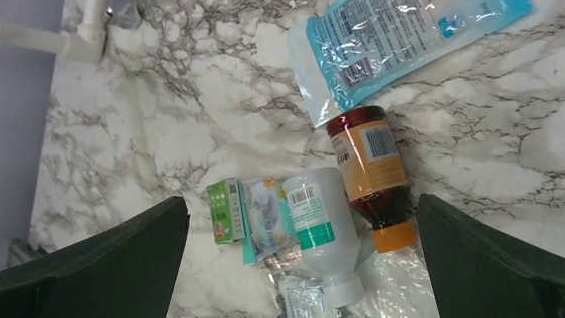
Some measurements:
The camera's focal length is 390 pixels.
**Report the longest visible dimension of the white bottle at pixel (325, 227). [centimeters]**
10.0

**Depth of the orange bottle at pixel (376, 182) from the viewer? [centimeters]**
26.3

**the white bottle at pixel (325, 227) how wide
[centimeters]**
4.2

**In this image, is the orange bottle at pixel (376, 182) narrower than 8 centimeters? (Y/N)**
Y

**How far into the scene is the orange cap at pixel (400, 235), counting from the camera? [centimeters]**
26.2

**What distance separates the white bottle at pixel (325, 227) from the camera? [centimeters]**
28.4

